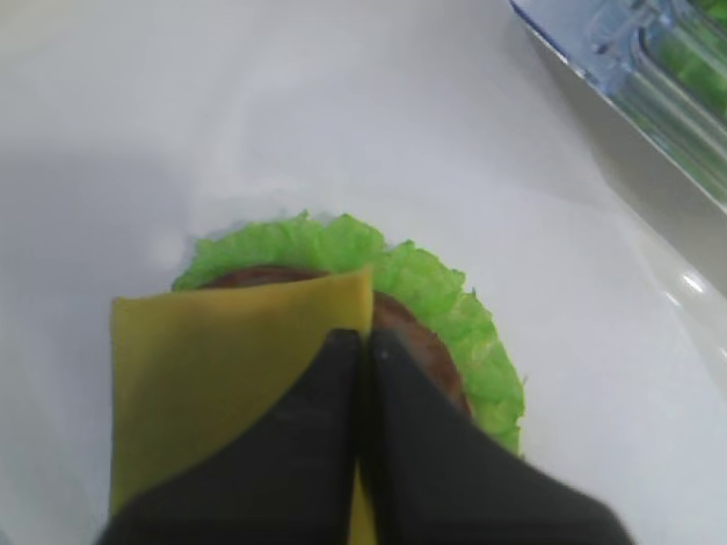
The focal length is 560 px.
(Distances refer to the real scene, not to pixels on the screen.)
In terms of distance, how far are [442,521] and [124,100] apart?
19.2cm

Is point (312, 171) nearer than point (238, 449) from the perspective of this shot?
No

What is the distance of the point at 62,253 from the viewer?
0.20 meters

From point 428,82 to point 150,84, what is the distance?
0.10 meters

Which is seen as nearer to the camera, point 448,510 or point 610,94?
point 448,510

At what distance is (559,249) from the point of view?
0.615 ft

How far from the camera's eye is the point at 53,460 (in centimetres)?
19.2

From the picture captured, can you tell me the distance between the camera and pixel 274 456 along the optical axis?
0.229 ft

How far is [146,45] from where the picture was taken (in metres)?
0.20

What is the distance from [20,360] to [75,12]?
0.12 metres

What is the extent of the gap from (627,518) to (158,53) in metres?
0.22

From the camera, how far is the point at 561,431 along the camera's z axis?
184 millimetres

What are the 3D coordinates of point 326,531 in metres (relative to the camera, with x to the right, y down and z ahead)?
(-0.003, 0.023, 0.050)

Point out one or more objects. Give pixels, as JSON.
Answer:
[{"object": "patty", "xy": [415, 349]}]

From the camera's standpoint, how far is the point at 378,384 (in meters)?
0.09

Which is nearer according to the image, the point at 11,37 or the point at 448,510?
the point at 448,510

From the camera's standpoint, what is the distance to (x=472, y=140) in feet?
0.63

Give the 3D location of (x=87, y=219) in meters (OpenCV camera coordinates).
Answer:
(-0.096, -0.018, 0.198)
